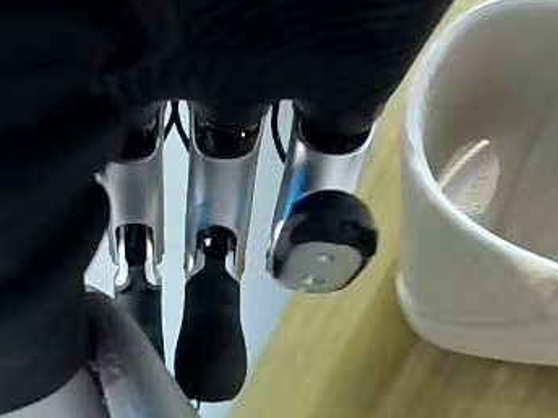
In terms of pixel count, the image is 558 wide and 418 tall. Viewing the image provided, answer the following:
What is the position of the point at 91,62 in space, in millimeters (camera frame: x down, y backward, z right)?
(-15, -49, -19)

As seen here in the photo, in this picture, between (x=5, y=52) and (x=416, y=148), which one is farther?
(x=416, y=148)

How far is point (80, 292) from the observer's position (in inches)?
2.60

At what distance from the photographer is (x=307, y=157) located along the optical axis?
109mm

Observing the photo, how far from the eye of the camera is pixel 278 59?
0.068 metres

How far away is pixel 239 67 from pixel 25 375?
51mm

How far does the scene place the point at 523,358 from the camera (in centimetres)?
18.5

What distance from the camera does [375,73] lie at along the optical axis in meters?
0.077

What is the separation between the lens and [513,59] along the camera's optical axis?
0.613 feet

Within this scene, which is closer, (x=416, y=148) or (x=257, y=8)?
(x=257, y=8)

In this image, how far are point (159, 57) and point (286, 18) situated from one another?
0.048 feet

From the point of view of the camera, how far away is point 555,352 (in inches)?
6.83

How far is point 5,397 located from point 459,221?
0.132m

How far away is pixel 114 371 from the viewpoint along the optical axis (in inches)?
2.85

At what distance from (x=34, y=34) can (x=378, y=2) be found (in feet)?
0.121

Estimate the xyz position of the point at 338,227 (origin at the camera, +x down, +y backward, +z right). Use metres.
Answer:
(0.004, -0.114, 0.013)

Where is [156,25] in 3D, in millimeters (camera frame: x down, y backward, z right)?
(-19, -54, -13)

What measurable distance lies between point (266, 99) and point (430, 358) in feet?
0.640

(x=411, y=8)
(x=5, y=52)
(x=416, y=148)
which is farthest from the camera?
(x=416, y=148)

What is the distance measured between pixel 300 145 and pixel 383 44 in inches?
1.54

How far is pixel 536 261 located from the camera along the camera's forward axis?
0.152 metres

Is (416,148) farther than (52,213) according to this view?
Yes

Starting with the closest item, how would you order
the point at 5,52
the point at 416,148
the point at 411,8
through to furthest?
the point at 5,52, the point at 411,8, the point at 416,148
